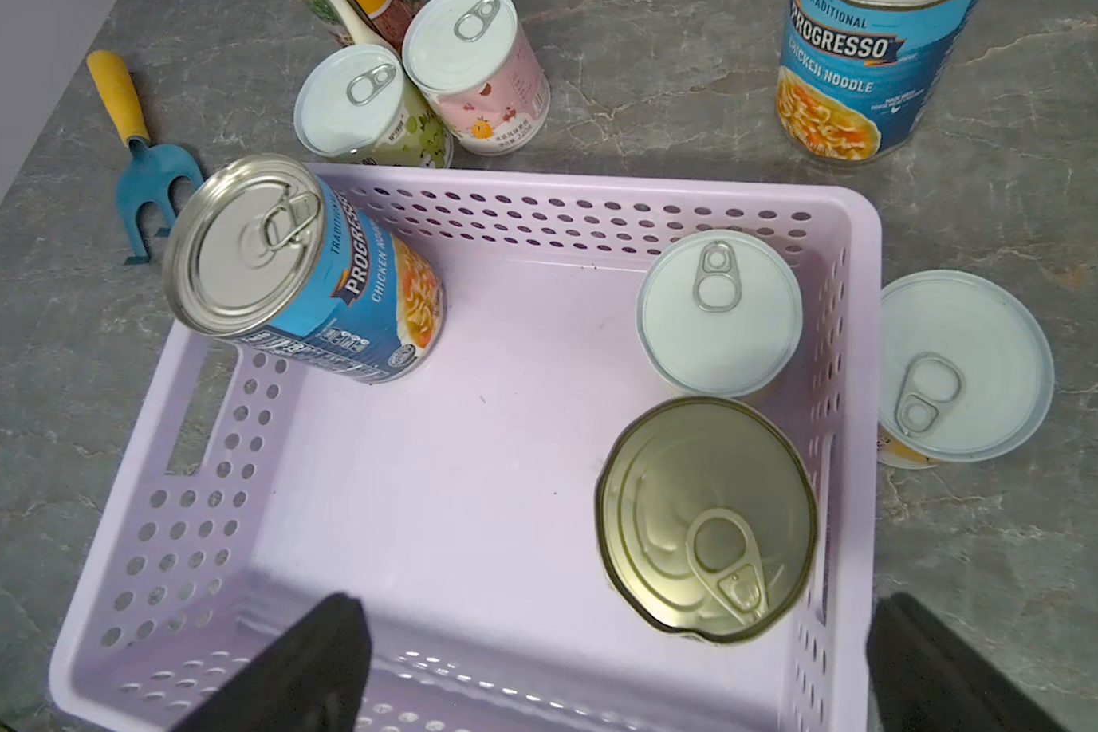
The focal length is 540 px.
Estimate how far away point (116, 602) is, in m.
0.257
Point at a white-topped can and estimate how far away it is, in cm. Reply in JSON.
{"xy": [467, 55], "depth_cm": 31.9}
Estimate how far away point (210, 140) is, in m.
0.428
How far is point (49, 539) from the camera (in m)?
0.356
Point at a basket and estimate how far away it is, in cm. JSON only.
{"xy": [409, 493], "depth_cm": 31.4}
